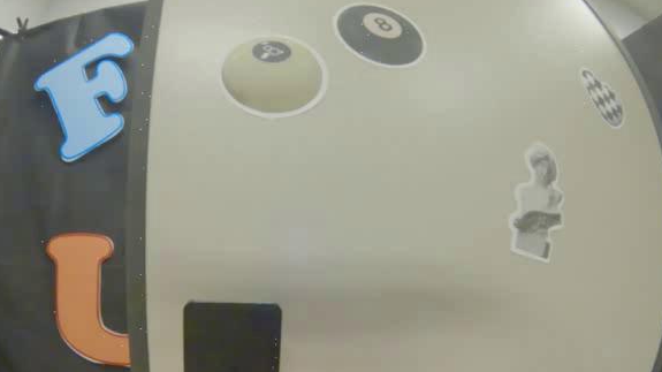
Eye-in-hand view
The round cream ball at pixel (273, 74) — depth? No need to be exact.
20 centimeters

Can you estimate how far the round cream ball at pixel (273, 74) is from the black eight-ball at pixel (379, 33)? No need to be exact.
8 centimeters

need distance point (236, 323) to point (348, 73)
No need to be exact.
16 centimeters

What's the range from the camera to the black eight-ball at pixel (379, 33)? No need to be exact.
22 centimeters

